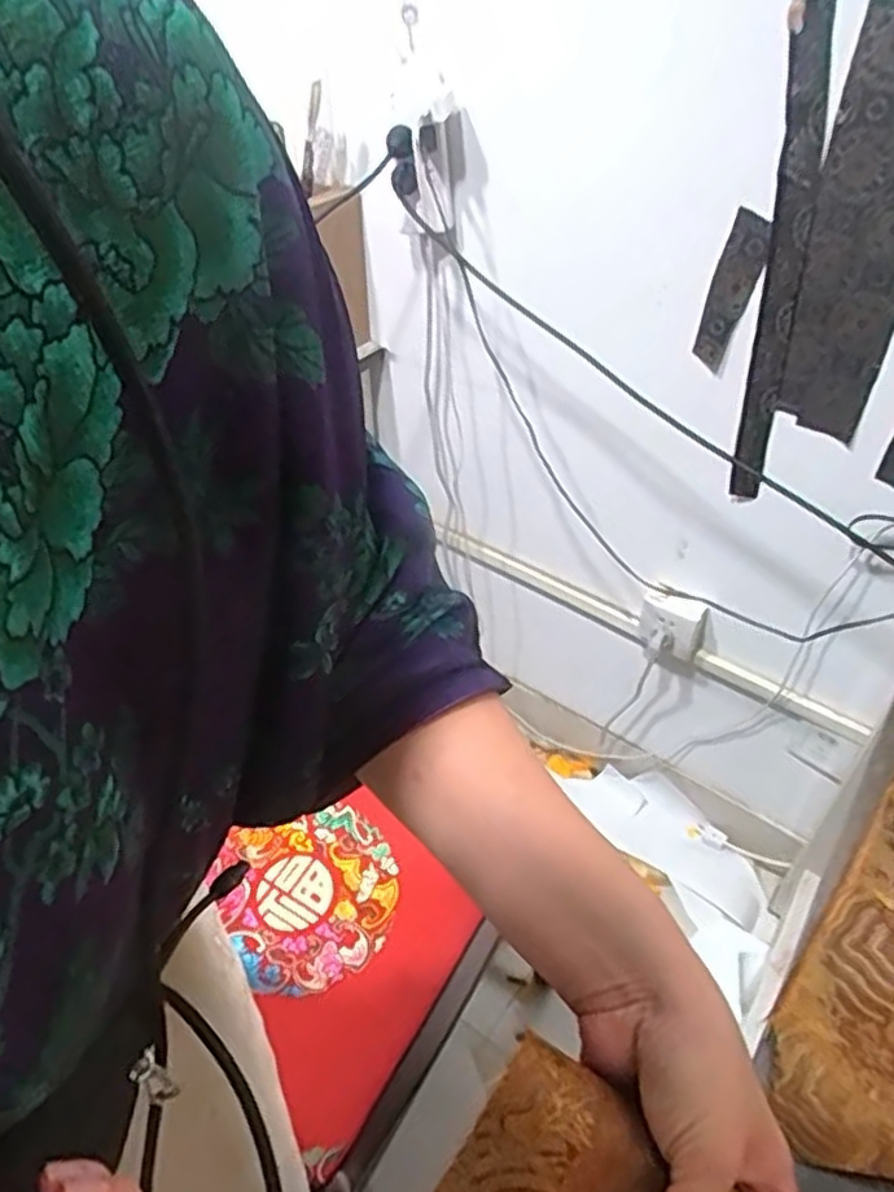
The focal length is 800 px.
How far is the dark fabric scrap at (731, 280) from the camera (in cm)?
91.8
